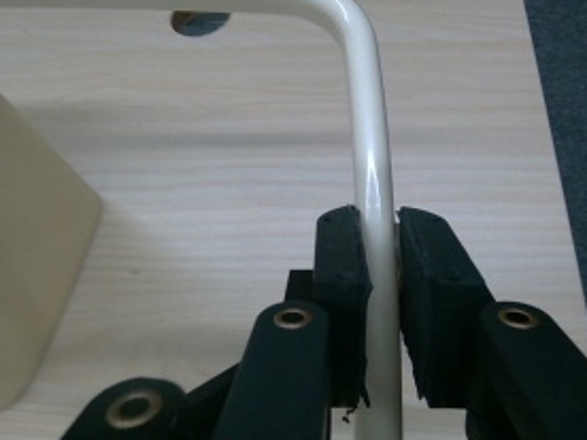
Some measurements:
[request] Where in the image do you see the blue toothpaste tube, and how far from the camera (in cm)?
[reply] Not in view
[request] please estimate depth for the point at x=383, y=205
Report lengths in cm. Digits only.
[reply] 9.9
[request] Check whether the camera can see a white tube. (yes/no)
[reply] Yes
